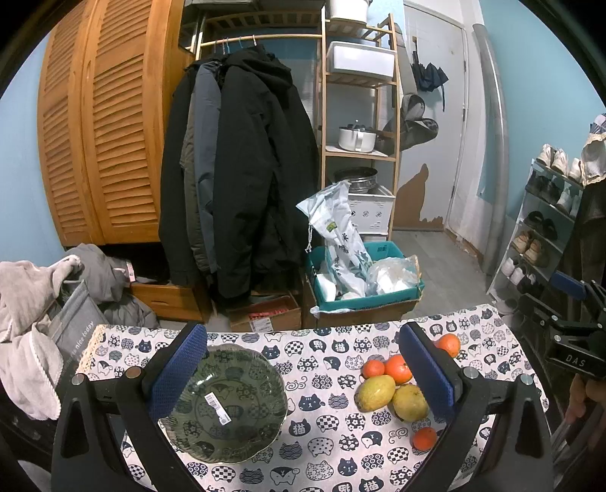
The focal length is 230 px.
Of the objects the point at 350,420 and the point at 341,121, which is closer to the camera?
the point at 350,420

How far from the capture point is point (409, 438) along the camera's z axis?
0.290 m

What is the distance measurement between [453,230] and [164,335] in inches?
84.53

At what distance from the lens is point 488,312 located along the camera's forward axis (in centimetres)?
50.5

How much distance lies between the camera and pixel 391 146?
2.673 ft

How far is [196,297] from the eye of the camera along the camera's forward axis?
861 millimetres

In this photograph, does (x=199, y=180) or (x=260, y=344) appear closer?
(x=260, y=344)

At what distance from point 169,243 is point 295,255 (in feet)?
1.318

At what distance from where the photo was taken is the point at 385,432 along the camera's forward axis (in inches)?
12.14

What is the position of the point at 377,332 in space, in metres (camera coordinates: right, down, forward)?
(0.175, 0.177, 0.496)

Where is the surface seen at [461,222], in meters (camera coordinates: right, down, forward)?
(1.371, -0.279, 1.638)

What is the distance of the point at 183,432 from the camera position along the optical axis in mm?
286

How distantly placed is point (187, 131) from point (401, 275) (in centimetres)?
77.9

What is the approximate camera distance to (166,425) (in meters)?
0.269

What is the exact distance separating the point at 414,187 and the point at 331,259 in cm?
136.7

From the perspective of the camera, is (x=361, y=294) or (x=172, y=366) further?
(x=361, y=294)

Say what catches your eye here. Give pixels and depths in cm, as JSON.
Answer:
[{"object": "bench", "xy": [326, 413], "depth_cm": 33.8}]

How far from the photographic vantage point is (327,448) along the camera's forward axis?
0.278m
